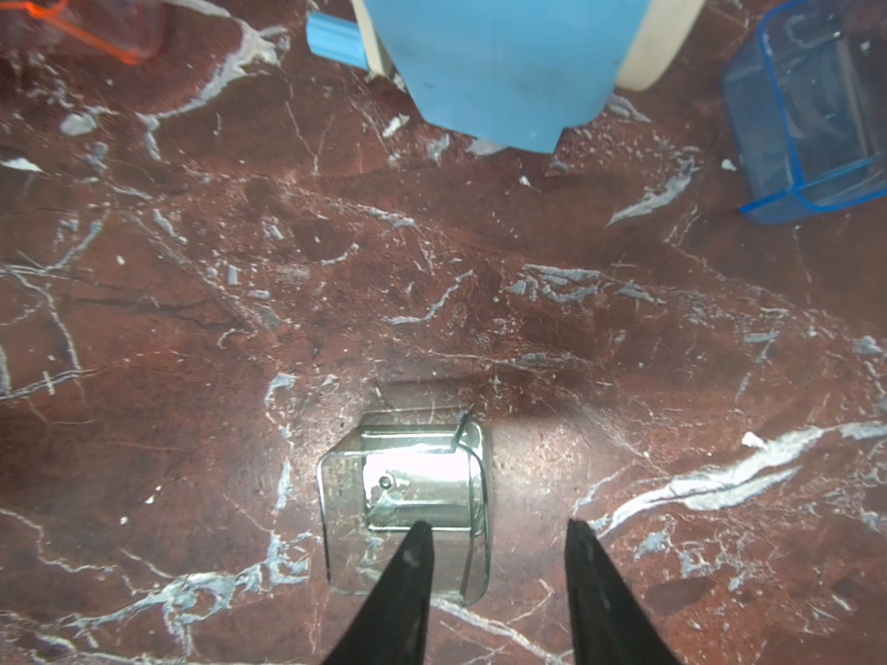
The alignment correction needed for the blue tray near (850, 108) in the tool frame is 12.6 centimeters right and 9.4 centimeters up.
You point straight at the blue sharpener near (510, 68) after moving 0.2 centimeters right and 9.9 centimeters up.
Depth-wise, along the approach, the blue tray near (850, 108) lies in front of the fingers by 9.2 centimeters.
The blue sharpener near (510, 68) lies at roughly 8.3 centimeters from the camera.
